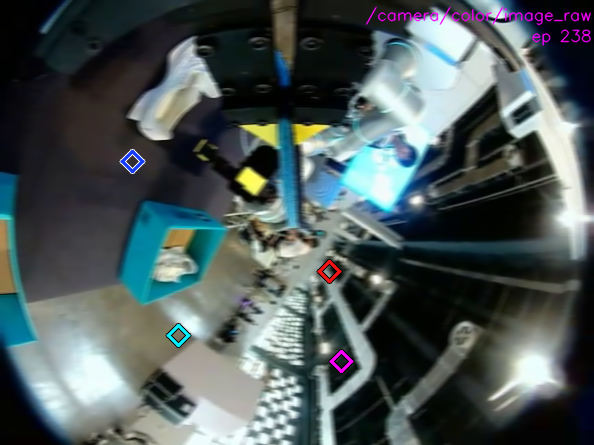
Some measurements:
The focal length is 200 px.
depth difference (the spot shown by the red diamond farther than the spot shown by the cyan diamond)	14.3 feet
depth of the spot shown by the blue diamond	1.2 feet
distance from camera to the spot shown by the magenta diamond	17.5 feet
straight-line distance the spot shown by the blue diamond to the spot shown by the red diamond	26.5 feet
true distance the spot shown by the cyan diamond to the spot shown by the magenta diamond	17.7 feet
